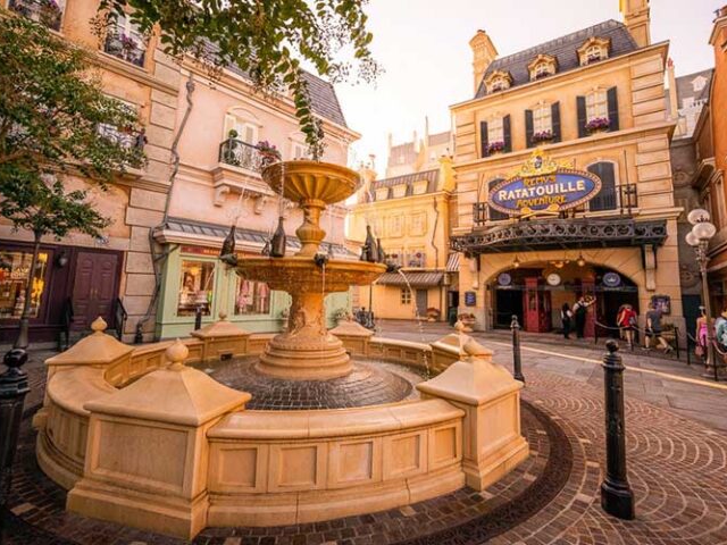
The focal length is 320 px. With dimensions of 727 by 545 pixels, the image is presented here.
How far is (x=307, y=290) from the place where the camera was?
5209mm

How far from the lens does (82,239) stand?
9857 millimetres

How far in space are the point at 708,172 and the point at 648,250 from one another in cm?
522

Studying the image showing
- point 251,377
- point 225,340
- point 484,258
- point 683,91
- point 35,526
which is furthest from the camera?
point 683,91

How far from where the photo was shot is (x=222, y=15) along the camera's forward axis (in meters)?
2.89

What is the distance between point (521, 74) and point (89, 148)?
21538 millimetres

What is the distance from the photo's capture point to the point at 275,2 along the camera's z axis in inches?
112

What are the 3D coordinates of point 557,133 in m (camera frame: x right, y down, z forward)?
(9.96, -7.22, 17.42)

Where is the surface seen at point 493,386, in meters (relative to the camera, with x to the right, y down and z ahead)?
(1.32, 1.17, 3.40)

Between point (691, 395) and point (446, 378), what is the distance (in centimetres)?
676

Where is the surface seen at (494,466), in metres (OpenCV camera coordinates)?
(1.26, 1.89, 3.23)

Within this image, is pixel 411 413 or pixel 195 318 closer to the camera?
pixel 411 413

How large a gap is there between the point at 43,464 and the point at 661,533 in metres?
5.44

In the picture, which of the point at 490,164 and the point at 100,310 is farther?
the point at 490,164

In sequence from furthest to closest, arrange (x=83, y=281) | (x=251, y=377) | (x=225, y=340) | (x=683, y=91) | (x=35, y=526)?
(x=683, y=91), (x=83, y=281), (x=225, y=340), (x=251, y=377), (x=35, y=526)

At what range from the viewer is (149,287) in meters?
11.0

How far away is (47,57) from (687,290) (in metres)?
25.1

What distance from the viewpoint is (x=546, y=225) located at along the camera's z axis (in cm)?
1478

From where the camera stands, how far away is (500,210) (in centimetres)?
1589

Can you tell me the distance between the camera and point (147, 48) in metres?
11.4

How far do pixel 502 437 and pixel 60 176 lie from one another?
35.6ft

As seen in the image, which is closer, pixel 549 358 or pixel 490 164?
pixel 549 358

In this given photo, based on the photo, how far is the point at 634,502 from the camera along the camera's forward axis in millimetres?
3036
